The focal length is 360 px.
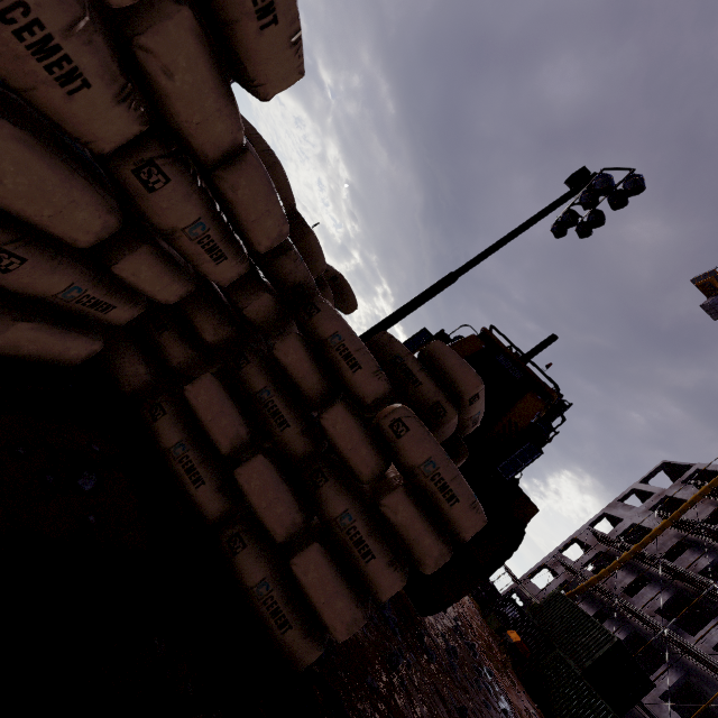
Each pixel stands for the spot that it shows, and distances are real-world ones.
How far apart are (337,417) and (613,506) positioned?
45.3 meters

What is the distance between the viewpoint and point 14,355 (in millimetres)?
1091

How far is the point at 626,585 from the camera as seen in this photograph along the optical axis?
88.3 feet

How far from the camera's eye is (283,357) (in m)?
1.61

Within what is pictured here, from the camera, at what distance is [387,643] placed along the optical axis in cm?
311

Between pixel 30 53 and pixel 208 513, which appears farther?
pixel 208 513

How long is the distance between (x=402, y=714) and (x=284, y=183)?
3.39m

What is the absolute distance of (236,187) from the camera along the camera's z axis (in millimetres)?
1077

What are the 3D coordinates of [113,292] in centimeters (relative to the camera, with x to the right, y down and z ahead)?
(-81, -22, 118)

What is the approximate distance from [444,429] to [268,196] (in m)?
1.24

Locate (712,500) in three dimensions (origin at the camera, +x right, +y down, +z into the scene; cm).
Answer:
(2822, 1132, 2862)

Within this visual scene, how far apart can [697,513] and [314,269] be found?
36.5 m

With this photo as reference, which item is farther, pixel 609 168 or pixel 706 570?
pixel 706 570

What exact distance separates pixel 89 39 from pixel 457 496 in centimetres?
164

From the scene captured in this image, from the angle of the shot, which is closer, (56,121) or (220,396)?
(56,121)

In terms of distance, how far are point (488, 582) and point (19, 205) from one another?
36629mm

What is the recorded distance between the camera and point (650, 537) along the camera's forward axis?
2614cm

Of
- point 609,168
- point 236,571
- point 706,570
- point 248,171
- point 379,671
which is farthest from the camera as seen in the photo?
point 706,570

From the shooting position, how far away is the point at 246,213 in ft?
3.78

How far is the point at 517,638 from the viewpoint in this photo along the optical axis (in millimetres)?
19547

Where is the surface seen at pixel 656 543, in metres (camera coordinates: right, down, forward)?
(21.62, 13.40, 26.06)

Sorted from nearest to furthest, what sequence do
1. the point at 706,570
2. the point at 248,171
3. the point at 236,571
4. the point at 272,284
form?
the point at 248,171 → the point at 236,571 → the point at 272,284 → the point at 706,570

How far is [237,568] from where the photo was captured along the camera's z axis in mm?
1424
